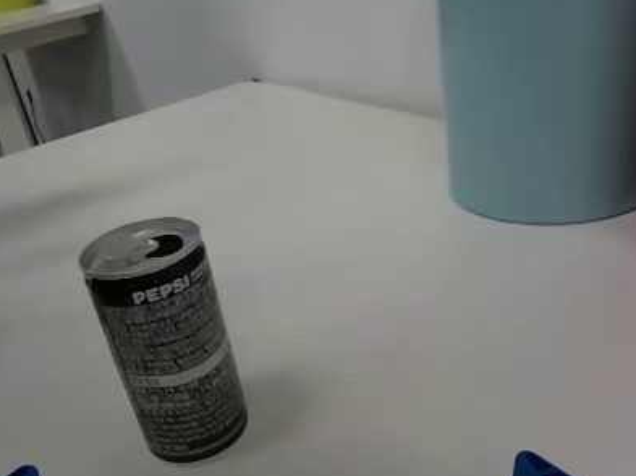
### For the can located at (x=165, y=342), is its width over 1 in?
[A] No
[B] Yes
B

### Along the viewing direction, how far away is the light blue bin located at (x=554, y=28)?
[A] 15 in
[B] 7 in
A

### How long is the can located at (x=165, y=342) in actual size?
[A] 2 in
[B] 1 in
[C] 4 in
C

### Estimate the distance between the camera and the can located at (x=165, y=342).
[A] 10 in
[B] 7 in
A

